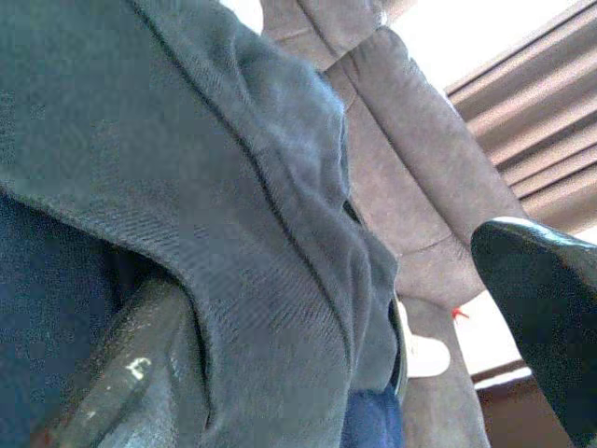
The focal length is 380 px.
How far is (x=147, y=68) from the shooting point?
87mm

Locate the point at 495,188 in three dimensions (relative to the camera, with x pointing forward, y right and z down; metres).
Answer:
(1.114, 0.577, -0.098)

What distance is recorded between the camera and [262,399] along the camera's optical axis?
0.081 metres

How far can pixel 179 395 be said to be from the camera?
6.2 centimetres

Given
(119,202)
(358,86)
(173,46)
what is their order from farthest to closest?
(358,86)
(173,46)
(119,202)

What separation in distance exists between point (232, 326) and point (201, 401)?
0.015m

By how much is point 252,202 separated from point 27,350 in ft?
0.192

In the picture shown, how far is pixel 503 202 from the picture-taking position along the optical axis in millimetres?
1123

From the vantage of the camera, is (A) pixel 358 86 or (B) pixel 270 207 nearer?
(B) pixel 270 207

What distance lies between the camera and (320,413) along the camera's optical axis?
0.092 meters

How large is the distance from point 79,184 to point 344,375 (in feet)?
0.247

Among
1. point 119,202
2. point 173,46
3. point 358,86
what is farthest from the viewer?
point 358,86

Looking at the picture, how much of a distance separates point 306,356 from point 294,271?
2.1 cm

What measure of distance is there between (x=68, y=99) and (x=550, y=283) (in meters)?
0.102

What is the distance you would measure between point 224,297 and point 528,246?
63 millimetres

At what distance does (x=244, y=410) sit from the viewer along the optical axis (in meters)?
0.078

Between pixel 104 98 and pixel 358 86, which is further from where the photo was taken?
pixel 358 86

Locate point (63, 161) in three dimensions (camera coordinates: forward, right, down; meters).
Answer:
(0.069, -0.043, -0.011)

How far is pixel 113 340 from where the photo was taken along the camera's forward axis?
0.058 meters

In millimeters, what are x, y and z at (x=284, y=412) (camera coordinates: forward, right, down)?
(85, -4, 43)

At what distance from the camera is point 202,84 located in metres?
0.093

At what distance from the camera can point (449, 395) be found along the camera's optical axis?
34.98 inches
